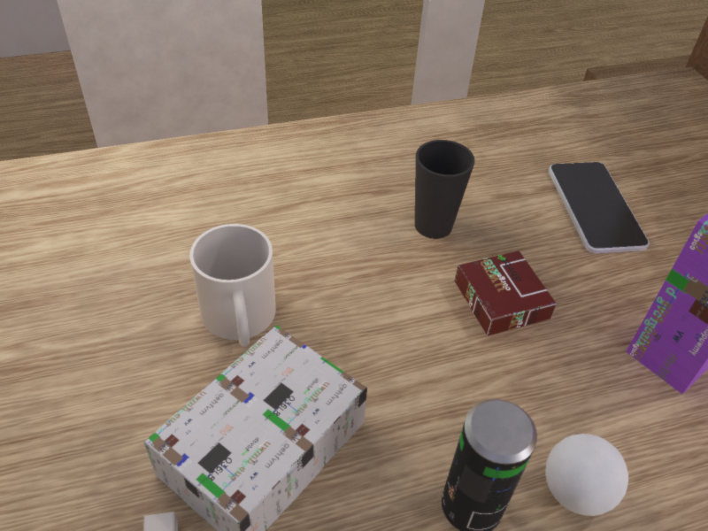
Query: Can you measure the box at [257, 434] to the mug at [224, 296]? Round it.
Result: 0.15 meters
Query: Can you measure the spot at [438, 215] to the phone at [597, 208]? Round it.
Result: 0.22 meters
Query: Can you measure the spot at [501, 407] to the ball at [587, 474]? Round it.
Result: 0.11 meters
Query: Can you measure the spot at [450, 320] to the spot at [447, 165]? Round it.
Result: 0.19 meters
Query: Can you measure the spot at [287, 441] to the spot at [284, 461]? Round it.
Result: 0.02 meters
